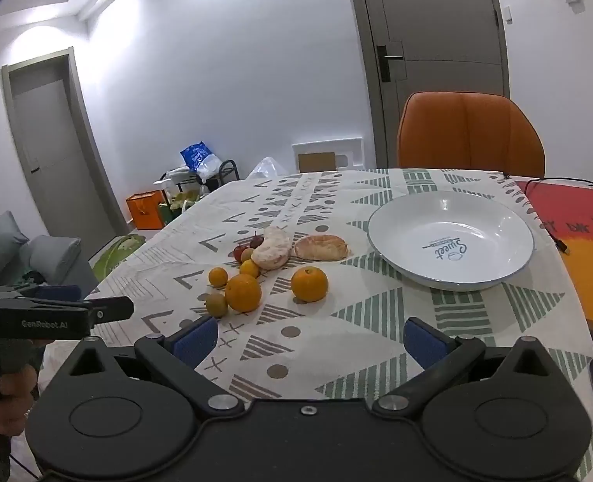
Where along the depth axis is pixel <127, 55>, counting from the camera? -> Depth: 178.1 cm.
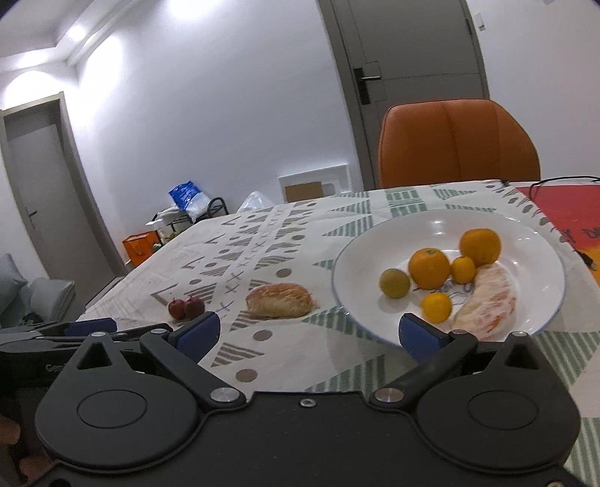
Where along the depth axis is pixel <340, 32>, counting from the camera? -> Depth: 127.4 cm.
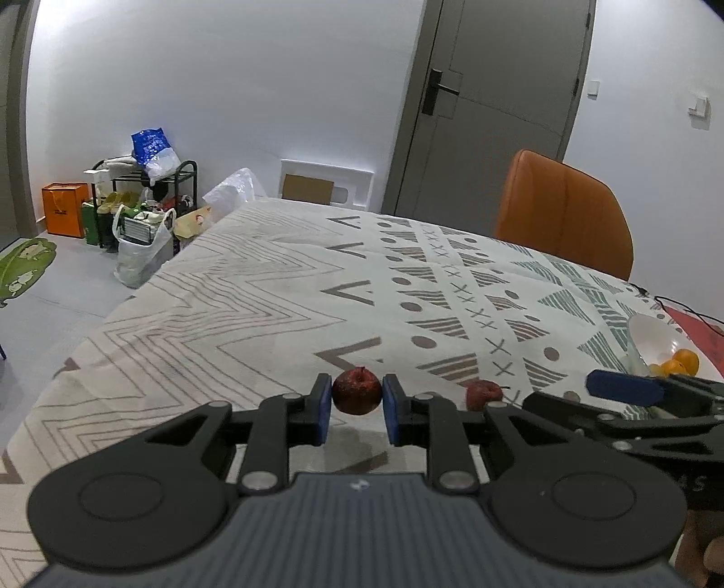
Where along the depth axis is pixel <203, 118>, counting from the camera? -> Depth: 140.0 cm.
